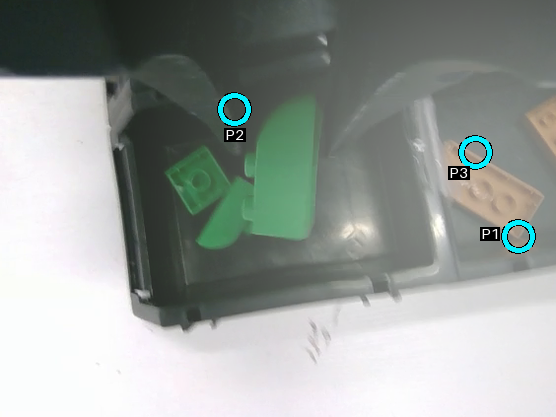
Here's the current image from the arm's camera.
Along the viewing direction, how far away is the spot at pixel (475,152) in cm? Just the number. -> 25.7
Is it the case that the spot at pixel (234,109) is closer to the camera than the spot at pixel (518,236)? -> yes
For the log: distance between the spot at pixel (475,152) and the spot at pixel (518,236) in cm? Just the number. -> 5.9
